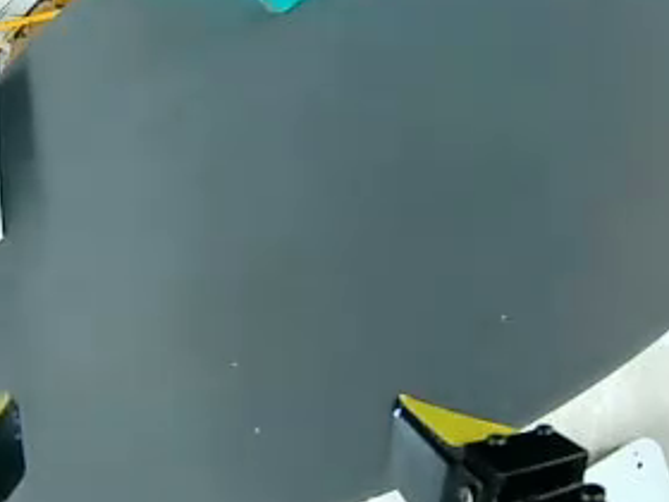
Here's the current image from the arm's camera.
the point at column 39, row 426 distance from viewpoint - 16 inches
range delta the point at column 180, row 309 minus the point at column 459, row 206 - 2 inches
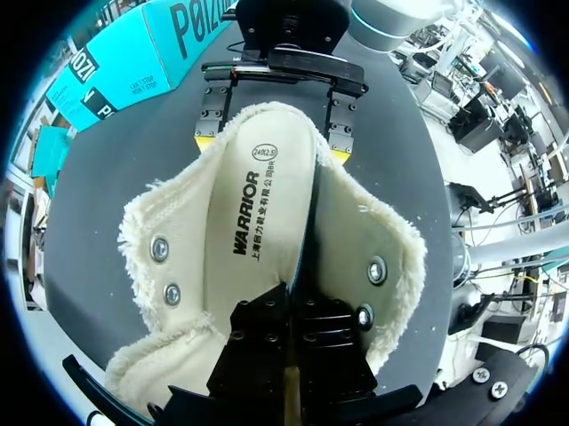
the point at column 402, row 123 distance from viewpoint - 8 inches
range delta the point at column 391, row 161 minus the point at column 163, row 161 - 1 inch
